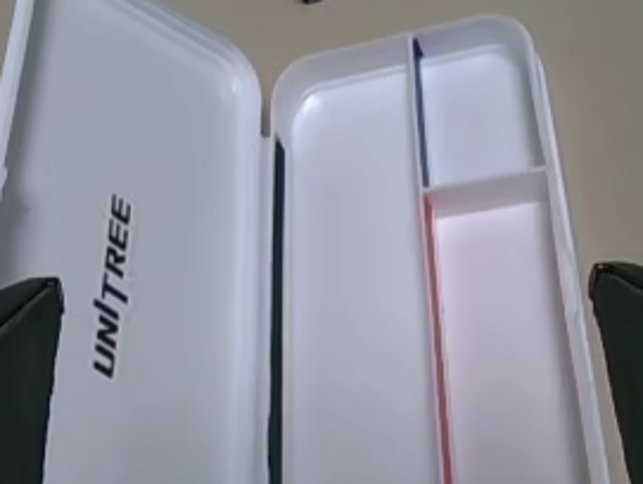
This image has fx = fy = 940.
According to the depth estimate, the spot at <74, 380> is 9.0 inches from the camera.
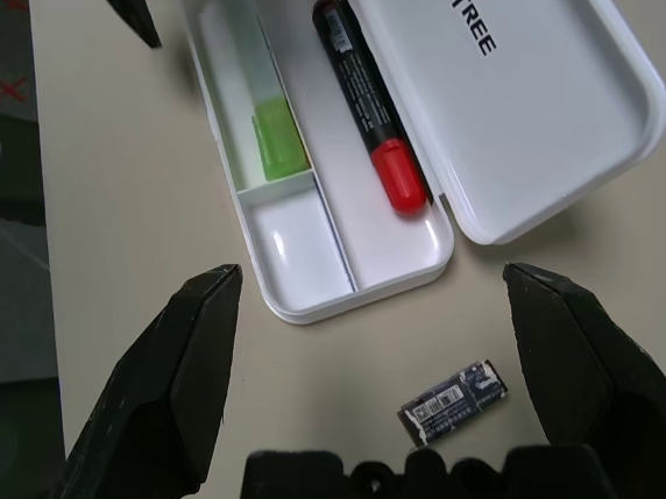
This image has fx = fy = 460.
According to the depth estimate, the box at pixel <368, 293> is 7.7 inches from the camera.
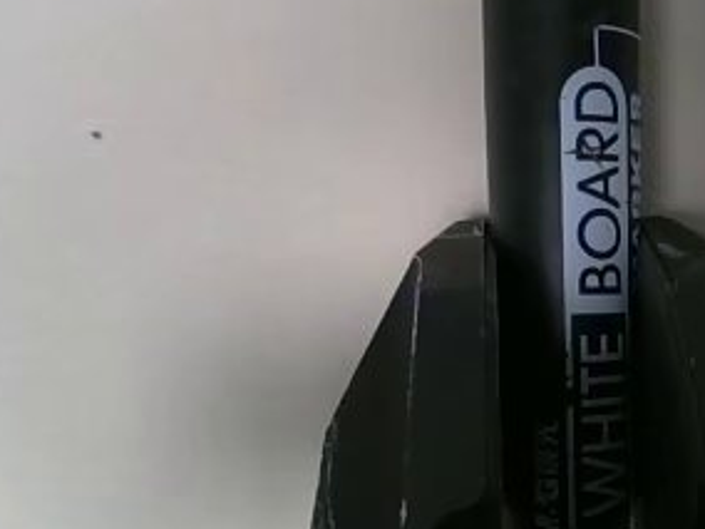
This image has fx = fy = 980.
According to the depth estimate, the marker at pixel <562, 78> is 4.2 inches from the camera.
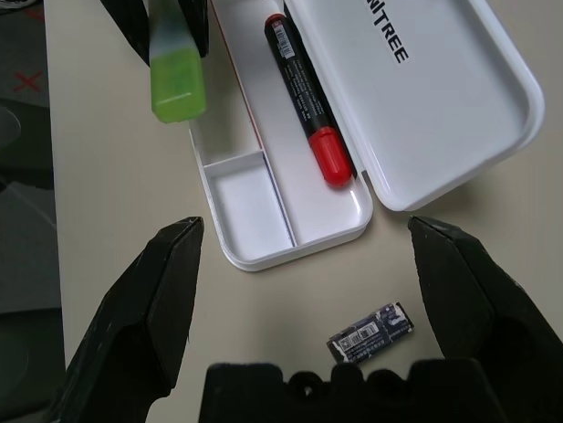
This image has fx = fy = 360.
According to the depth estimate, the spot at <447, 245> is 3.8 inches from the camera.
